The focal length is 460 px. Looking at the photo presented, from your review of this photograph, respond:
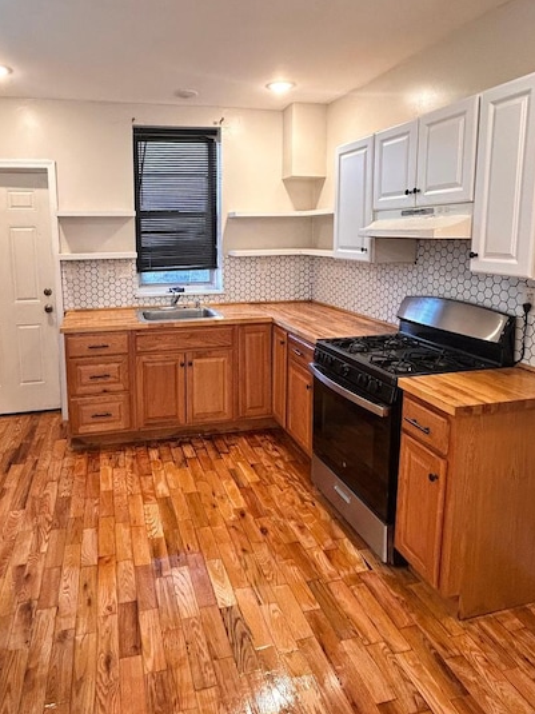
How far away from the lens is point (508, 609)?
2.27 metres

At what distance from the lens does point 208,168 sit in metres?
3.83

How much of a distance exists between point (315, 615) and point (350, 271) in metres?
2.39

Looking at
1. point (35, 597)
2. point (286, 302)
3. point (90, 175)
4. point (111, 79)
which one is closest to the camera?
point (35, 597)

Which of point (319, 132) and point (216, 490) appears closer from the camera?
point (216, 490)

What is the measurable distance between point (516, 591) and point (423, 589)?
0.36m

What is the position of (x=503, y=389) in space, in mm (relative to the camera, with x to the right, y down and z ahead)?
(934, 102, 2057)

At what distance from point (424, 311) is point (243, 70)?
6.19 ft

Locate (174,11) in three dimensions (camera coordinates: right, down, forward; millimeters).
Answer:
(-438, -1640, 1943)

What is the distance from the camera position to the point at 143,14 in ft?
6.40

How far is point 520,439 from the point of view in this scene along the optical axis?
2.05m

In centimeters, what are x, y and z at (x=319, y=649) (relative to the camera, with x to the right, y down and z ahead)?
(17, 106, 196)

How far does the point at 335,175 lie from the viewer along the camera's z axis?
3245mm

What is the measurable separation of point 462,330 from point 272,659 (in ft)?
5.60

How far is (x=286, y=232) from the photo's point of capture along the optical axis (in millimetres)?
4134

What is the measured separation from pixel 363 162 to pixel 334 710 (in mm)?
2659

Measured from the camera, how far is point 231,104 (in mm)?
3578

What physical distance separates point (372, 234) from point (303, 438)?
1.39 meters

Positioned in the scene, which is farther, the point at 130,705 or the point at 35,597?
the point at 35,597

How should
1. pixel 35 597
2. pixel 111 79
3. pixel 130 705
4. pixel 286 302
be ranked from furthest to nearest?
pixel 286 302, pixel 111 79, pixel 35 597, pixel 130 705

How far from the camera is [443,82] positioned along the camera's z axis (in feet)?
8.21

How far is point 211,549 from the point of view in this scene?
245cm

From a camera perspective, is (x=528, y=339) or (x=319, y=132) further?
(x=319, y=132)
